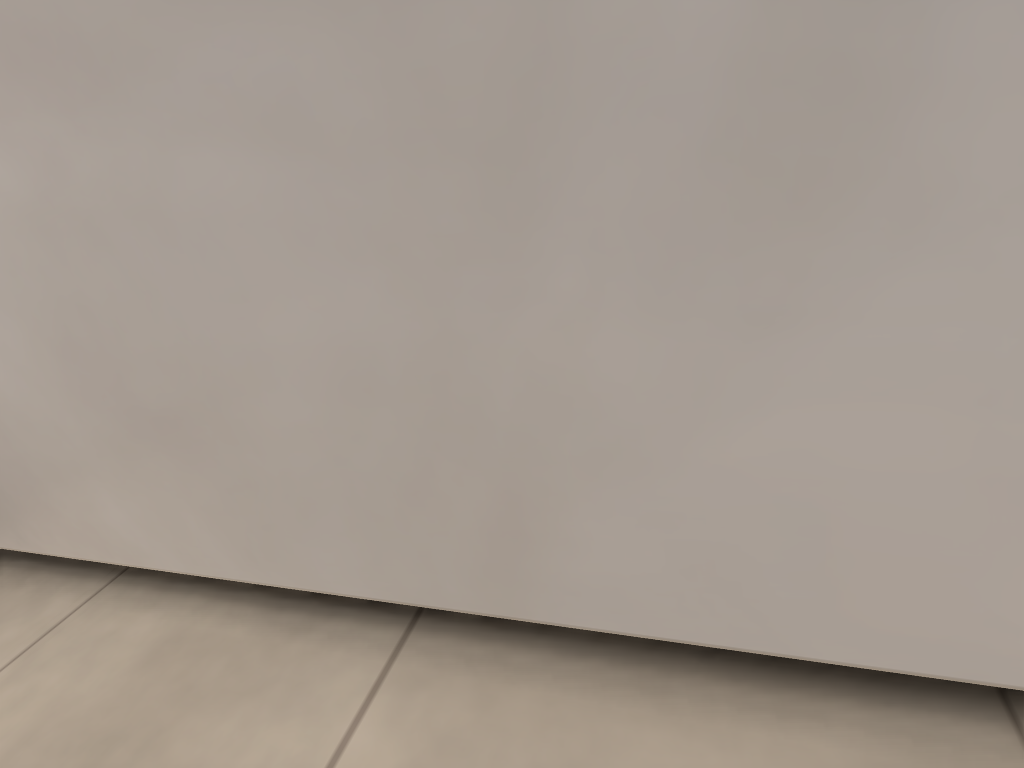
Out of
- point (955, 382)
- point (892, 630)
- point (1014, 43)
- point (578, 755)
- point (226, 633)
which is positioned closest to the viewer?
point (1014, 43)

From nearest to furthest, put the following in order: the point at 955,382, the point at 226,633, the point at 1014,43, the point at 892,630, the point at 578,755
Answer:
the point at 1014,43 → the point at 955,382 → the point at 892,630 → the point at 578,755 → the point at 226,633

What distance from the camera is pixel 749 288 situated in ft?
0.72

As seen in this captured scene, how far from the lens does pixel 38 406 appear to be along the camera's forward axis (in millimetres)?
449

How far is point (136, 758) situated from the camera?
390 mm

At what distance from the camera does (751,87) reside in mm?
190

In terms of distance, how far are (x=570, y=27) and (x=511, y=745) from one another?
1.304 ft

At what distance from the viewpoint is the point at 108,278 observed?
1.138ft

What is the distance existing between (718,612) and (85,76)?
460 millimetres

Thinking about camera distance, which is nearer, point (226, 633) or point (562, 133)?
point (562, 133)

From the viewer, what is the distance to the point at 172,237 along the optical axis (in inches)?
12.29

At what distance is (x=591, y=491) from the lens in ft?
0.98

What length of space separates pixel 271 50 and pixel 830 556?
36.4 centimetres

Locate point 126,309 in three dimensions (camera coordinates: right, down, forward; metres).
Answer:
(-0.261, -0.050, 0.355)

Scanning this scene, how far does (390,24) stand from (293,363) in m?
0.20

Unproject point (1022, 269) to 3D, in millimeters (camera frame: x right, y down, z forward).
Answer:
(183, -41, 188)

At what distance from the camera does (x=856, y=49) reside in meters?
0.18

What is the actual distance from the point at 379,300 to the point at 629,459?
0.523 feet

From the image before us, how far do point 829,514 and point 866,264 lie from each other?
124 mm

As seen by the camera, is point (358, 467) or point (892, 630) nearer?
point (892, 630)

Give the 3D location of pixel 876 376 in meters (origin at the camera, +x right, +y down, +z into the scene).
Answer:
(0.153, -0.003, 0.221)

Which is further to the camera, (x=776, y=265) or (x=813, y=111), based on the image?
(x=776, y=265)

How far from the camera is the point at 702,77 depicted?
0.633 feet
